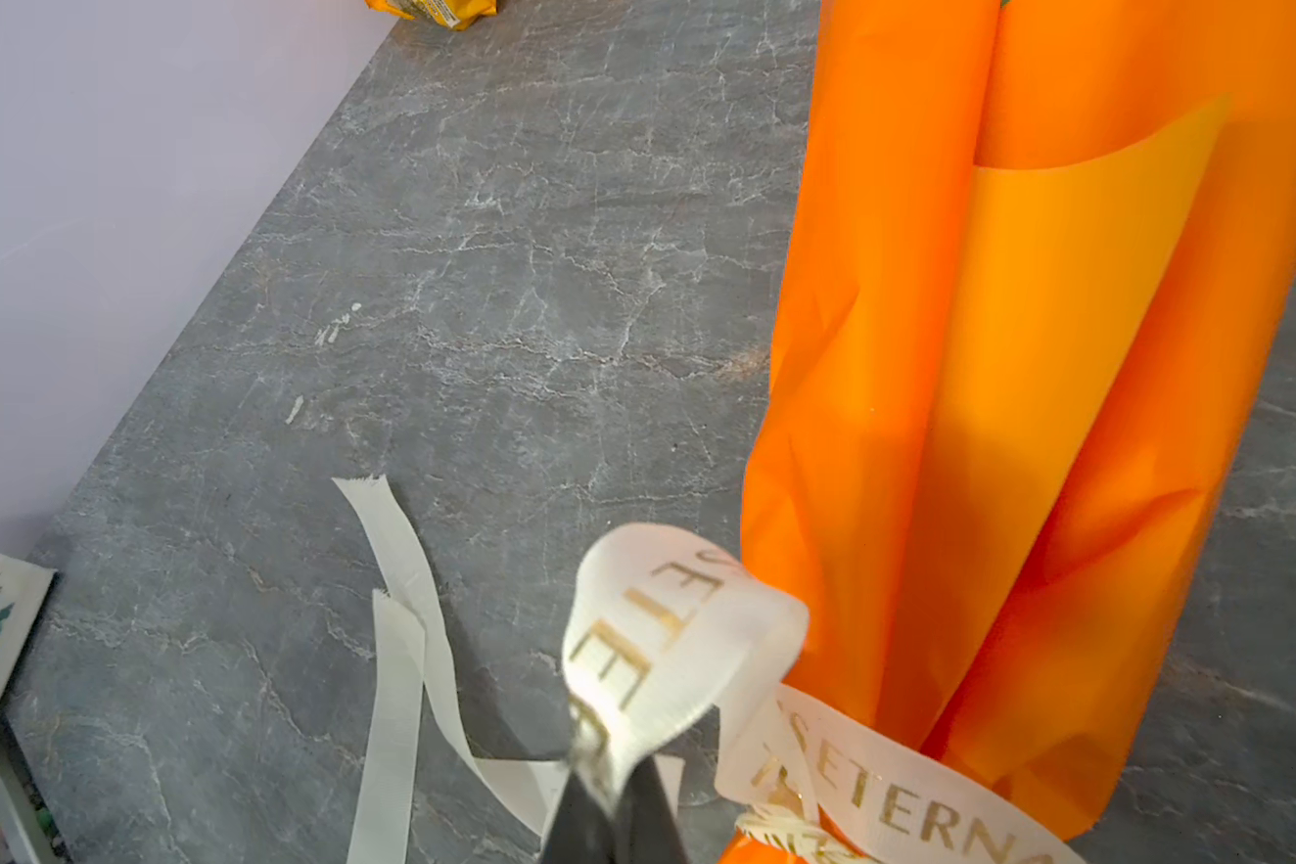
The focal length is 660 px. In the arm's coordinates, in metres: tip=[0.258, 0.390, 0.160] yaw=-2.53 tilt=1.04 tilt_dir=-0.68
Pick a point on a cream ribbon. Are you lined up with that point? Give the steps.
Cream ribbon: at (687, 634)
Where the gripper would land if lowered straight down: (760, 790)
Error right in the picture ≈ 0.018 m, ignoring height (the point only appears left of the landing spot because of the viewpoint)
Error up in the picture ≈ 0.015 m
Picture right, in the arm's axes = (cos(yaw), sin(yaw)) = (cos(-2.53), sin(-2.53)) = (-0.819, -0.574)
Picture up, in the arm's axes = (-sin(yaw), cos(yaw)) = (0.574, -0.819)
Move = error right × picture right + error up × picture up = 0.018 × (-0.819, -0.574) + 0.015 × (0.574, -0.819) = (-0.006, -0.023) m
Target = tip + move = (0.258, 0.390) + (-0.006, -0.023) = (0.252, 0.367) m
Distance to move = √((-0.006)² + (-0.023)²) = 0.024 m
Lined up (within 0.02 m)? 0.024 ≥ 0.02, so no
